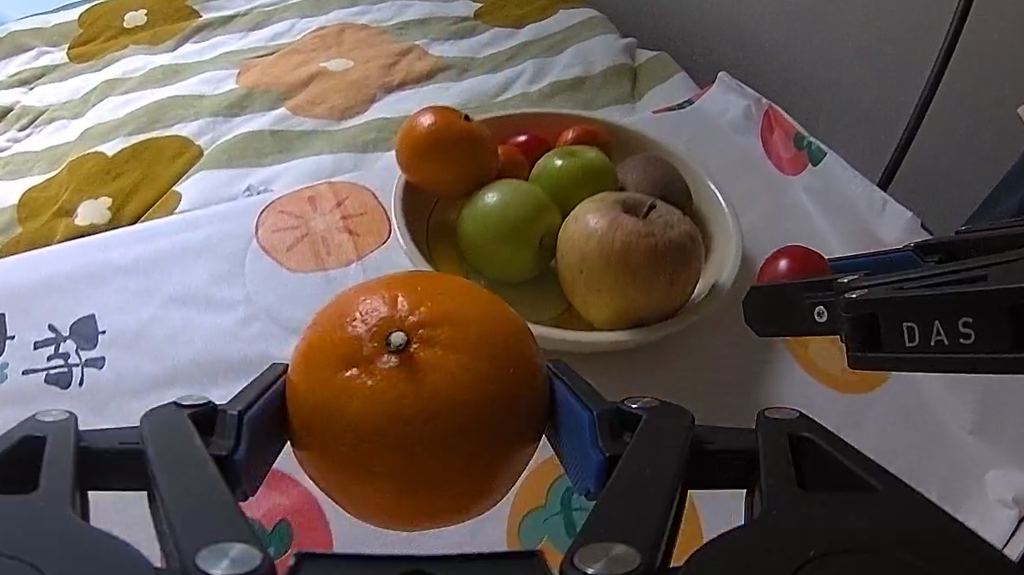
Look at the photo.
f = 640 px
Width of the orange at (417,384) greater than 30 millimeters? yes
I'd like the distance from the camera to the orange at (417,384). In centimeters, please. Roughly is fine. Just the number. 12
